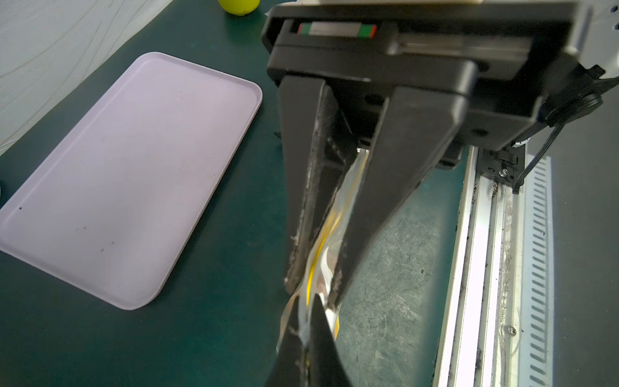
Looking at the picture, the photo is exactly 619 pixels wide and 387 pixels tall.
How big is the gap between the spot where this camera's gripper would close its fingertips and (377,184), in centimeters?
6.0

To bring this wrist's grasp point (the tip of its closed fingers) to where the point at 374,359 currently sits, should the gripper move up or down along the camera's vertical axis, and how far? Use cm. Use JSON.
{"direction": "down", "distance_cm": 14.7}

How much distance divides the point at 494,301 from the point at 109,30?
80.2 centimetres

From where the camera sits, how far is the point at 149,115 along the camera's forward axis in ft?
1.27

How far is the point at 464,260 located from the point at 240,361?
326 millimetres

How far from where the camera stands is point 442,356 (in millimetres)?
268

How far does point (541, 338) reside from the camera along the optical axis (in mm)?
277

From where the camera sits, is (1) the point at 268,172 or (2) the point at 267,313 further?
(1) the point at 268,172

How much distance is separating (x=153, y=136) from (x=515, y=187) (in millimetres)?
602

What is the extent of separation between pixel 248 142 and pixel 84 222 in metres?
0.26

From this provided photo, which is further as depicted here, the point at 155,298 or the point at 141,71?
the point at 141,71

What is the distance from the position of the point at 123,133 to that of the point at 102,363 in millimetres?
312

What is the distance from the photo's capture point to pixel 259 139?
0.38 metres

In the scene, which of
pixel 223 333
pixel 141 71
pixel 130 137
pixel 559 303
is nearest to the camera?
pixel 223 333

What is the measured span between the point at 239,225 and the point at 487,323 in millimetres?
357

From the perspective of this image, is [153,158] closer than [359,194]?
No

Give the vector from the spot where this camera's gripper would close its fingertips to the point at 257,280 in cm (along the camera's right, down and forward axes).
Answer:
(-6.6, 6.8, 19.8)

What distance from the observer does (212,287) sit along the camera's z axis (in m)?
0.29

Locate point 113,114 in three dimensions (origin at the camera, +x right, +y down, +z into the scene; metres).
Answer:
(-0.343, -0.120, 0.386)

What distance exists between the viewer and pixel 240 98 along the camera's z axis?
1.329 feet

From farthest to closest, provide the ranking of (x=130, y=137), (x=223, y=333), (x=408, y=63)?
1. (x=130, y=137)
2. (x=223, y=333)
3. (x=408, y=63)

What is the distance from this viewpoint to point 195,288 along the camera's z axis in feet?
0.94

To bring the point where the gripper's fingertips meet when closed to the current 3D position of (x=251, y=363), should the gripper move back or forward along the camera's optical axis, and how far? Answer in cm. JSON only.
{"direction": "forward", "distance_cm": 16.4}

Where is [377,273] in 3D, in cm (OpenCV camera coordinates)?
(9.9, 11.3, 30.2)

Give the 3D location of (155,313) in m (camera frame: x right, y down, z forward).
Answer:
(-0.192, 0.152, 0.276)

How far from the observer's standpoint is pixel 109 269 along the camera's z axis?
29.3 cm

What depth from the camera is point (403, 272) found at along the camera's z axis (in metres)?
0.30
